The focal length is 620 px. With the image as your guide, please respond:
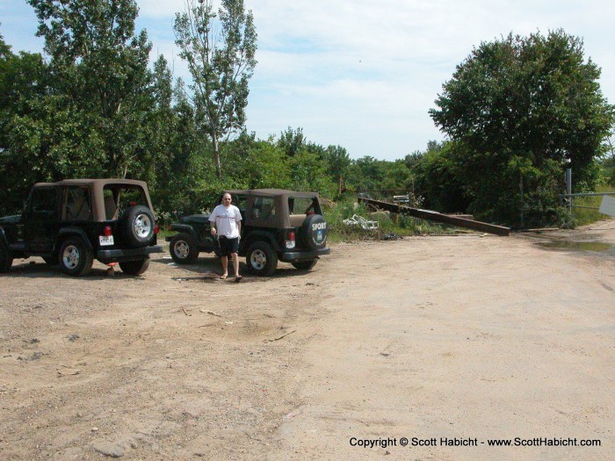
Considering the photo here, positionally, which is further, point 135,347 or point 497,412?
point 135,347

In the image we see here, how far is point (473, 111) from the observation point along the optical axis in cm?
2378

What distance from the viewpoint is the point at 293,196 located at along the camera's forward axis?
13.0 meters

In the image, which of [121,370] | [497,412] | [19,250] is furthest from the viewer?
[19,250]

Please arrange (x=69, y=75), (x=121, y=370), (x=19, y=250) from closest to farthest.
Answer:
(x=121, y=370)
(x=19, y=250)
(x=69, y=75)

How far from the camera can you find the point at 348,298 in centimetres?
1016

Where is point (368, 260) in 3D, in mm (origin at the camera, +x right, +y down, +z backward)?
(1473, 721, -14969)

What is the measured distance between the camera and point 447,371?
241 inches

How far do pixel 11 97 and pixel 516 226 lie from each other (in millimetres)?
20958

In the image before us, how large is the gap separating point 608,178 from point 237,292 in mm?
38525

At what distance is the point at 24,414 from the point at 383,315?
499cm

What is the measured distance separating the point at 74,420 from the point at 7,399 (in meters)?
0.90

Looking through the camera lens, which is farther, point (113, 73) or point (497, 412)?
point (113, 73)

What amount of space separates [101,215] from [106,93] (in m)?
13.9

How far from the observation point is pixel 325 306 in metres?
9.56

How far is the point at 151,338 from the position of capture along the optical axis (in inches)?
290

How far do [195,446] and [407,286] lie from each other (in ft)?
23.5

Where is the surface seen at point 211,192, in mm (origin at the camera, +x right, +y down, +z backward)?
(-3097, -1216, -19969)

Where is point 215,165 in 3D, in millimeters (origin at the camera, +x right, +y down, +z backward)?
(-3594, -2545, -24281)

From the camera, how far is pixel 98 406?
16.8 ft

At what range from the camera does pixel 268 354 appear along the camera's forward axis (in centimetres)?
680

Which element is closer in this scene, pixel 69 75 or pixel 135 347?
pixel 135 347

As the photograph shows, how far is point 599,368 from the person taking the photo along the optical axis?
20.2 feet
